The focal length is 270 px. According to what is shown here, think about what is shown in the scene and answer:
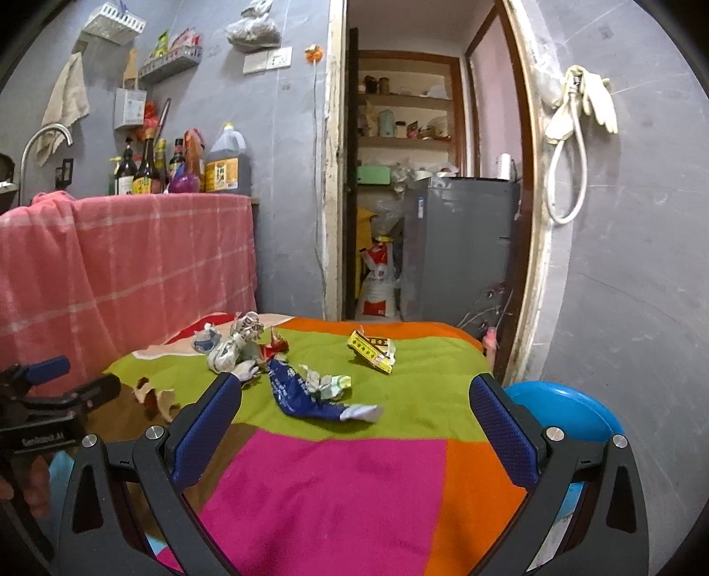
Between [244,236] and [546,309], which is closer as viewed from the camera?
[244,236]

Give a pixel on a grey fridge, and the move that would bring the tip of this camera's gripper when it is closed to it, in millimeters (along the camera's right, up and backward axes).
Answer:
[461, 247], offset (489, 250, -1015)

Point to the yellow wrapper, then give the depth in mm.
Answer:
(372, 349), 329 mm

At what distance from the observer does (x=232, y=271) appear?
0.637 metres

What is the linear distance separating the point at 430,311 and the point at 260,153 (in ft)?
3.192

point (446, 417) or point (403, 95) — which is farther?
point (403, 95)

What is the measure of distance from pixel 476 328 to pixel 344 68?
3.929 ft

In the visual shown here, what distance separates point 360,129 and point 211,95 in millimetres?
1375

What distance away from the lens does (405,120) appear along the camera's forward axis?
5.914ft

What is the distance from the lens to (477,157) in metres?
1.630

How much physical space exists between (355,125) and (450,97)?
89.5 cm

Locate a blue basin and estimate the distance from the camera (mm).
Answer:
(563, 412), 371 mm

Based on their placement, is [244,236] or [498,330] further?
[498,330]

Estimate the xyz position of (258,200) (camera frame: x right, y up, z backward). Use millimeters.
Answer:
(-290, 297, -776)

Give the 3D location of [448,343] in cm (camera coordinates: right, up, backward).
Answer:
(14.1, -7.0, -37.5)

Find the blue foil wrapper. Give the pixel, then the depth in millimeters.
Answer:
(306,394), 278 millimeters

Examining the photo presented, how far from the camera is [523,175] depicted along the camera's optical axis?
2.601 ft

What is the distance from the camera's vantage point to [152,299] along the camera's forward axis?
36.4cm

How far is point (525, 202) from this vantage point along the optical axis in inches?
31.75

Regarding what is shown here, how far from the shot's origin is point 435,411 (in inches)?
9.17

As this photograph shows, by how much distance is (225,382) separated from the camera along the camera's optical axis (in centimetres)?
9.7
